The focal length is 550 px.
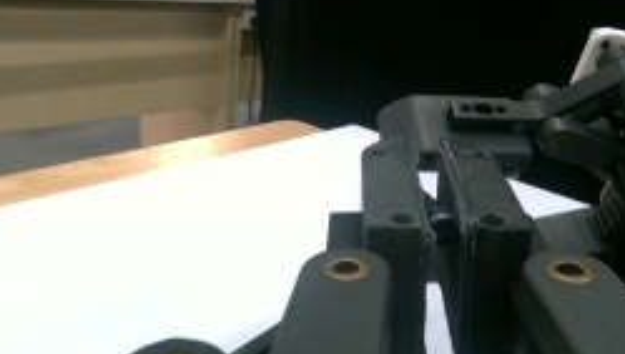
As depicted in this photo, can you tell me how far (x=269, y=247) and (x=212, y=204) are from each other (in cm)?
7.5

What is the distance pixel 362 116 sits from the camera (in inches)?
59.10

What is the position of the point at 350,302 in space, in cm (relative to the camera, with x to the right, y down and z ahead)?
(0.5, 1.5, 6.6)

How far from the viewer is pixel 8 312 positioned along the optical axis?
0.287 metres

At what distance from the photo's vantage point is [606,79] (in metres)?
0.138

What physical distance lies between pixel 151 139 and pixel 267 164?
193.6 cm

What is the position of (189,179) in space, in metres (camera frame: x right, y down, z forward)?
(-0.099, 0.002, 0.460)

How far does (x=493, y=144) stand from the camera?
14.5cm

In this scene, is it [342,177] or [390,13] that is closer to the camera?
[342,177]

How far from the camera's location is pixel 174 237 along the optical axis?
0.371 metres

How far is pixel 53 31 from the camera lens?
1.526m

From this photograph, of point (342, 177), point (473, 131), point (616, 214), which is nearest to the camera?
point (473, 131)

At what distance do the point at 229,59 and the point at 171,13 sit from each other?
255mm

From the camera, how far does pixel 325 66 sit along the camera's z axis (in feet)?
5.121

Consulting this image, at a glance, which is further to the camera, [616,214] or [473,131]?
[616,214]

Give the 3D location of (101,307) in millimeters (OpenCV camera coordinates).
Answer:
(-109, 69, 296)

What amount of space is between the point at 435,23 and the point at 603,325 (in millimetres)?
1298

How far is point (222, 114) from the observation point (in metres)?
1.990

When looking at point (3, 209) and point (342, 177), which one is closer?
point (3, 209)

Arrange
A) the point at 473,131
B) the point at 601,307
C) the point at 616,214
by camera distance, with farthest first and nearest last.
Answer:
the point at 616,214 > the point at 473,131 > the point at 601,307

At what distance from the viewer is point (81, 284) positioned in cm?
31.3

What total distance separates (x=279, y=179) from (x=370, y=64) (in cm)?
102.7

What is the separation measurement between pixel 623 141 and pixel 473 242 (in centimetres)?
10.3
